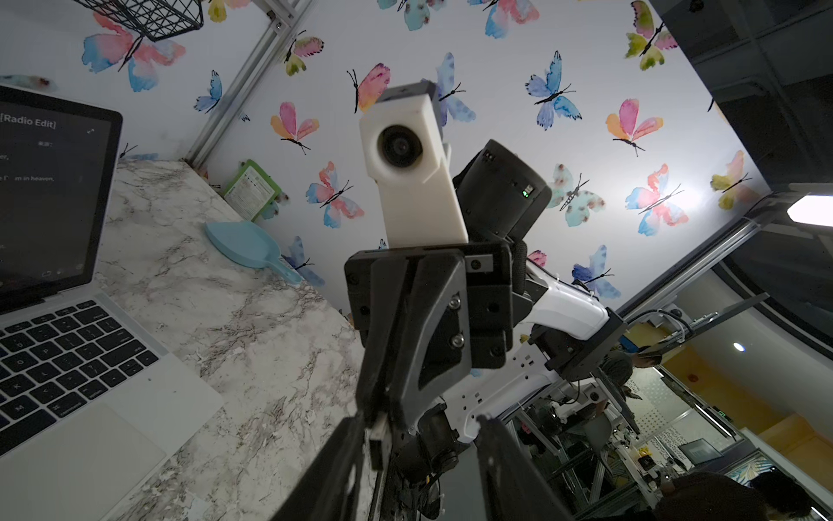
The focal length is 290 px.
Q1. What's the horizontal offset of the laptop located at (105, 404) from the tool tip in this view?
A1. Left by 12.9 inches

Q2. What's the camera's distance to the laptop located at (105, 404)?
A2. 11.9 inches

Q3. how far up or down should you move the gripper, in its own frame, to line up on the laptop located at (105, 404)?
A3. Down by 6.6 inches

